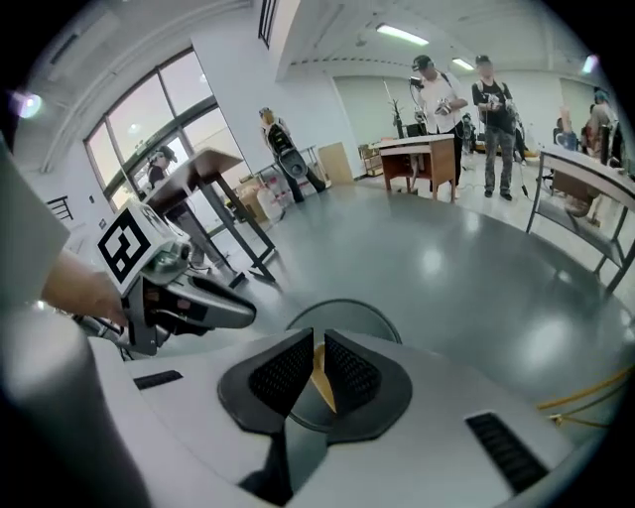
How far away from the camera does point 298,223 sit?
1.614 m

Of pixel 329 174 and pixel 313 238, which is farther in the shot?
pixel 329 174

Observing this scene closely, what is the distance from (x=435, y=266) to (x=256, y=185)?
2661 mm

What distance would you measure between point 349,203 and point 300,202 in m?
1.105

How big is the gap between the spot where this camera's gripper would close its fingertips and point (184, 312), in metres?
0.141

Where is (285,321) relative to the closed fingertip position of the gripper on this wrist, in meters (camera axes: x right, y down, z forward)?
(-0.150, 0.252, 0.562)

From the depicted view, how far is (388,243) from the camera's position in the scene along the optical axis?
0.817 meters

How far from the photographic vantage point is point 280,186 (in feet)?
8.133

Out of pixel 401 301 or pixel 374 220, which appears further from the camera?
pixel 374 220

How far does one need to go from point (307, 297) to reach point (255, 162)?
305.9cm

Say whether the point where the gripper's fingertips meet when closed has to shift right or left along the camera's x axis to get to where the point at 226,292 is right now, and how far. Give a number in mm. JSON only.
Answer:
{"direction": "left", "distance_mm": 127}

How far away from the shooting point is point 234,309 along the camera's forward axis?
0.160 meters

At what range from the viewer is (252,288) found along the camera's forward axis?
0.983 metres

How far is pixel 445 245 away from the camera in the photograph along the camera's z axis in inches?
24.79

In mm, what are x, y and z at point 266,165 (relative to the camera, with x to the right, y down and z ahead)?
(-1057, -1869, 2681)

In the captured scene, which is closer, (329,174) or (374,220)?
(374,220)

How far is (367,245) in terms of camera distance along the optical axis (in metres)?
0.878

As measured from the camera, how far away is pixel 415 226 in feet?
2.723

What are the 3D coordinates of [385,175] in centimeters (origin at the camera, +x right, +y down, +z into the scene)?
(68.0, -83.7, 134.5)

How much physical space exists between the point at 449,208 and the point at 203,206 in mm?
3999

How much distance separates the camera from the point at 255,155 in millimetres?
2530

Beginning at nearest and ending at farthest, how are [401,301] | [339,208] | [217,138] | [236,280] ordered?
[401,301]
[236,280]
[339,208]
[217,138]

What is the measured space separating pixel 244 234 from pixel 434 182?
8.069ft

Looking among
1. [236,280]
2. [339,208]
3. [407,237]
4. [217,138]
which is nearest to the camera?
[407,237]

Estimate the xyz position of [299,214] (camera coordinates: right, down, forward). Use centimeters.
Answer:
(-24.8, -54.3, 187.1)

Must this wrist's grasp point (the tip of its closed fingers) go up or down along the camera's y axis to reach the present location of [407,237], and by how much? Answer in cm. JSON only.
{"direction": "up", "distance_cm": 16.6}

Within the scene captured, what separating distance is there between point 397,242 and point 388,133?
4194mm
